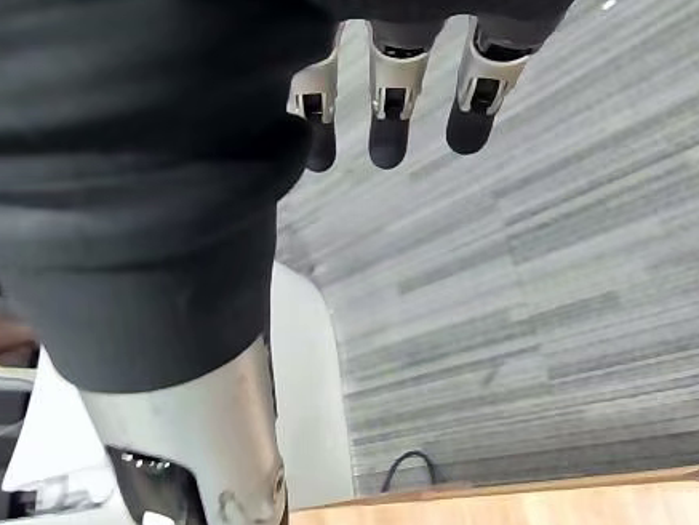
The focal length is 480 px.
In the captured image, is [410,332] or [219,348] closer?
[219,348]

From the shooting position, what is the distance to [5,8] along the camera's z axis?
0.039 metres

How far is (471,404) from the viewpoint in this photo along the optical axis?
75.3 cm

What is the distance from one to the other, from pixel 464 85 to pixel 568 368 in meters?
0.605

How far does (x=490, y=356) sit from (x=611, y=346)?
169 millimetres

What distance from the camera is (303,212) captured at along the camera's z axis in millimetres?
1123

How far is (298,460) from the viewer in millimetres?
808

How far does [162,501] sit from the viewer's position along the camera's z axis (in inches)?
2.75

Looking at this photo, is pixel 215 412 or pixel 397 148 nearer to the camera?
pixel 215 412

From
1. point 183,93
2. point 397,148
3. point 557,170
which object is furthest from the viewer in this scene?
point 557,170

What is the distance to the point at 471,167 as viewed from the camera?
0.835 m

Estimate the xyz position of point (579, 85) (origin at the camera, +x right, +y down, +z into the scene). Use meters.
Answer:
(0.347, -0.268, 0.732)

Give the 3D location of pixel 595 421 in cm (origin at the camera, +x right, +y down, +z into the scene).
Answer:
(31.2, 20.2, 63.4)

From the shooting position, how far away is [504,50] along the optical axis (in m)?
0.130

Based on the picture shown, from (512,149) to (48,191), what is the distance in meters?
0.814

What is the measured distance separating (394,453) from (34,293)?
84.3cm

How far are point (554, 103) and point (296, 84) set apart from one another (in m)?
0.727

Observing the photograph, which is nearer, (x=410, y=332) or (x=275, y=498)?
(x=275, y=498)

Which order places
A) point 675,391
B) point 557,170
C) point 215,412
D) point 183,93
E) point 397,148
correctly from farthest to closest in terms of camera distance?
point 557,170, point 675,391, point 397,148, point 215,412, point 183,93

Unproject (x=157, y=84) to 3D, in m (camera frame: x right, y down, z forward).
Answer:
(-0.018, -0.016, 0.043)

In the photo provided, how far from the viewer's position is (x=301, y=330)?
3.055 ft

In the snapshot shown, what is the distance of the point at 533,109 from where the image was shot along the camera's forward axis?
777mm

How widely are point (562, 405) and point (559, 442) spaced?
47 mm
